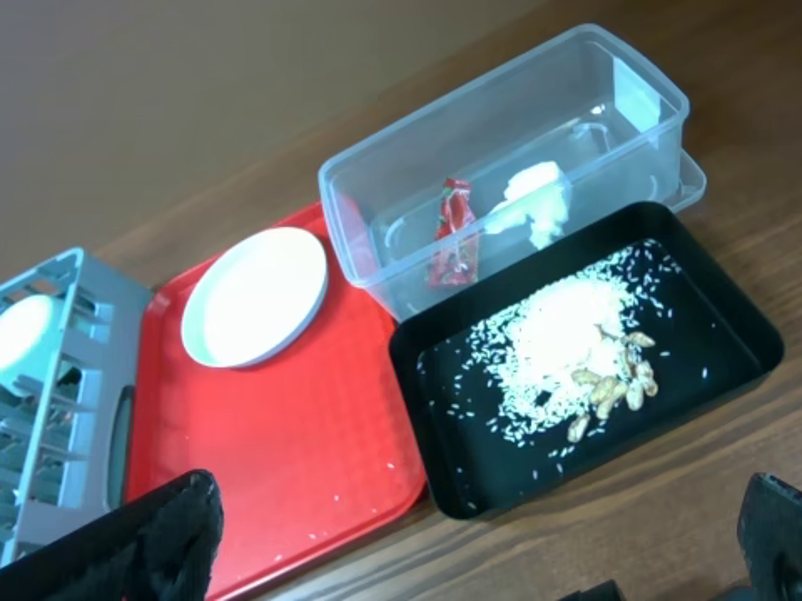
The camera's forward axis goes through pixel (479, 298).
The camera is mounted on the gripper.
Write the position of the small red wrapper relative to the camera as x, y, z, in cm, using the axes x right, y down, z forward. Answer: (-2.2, -2.6, 46.3)
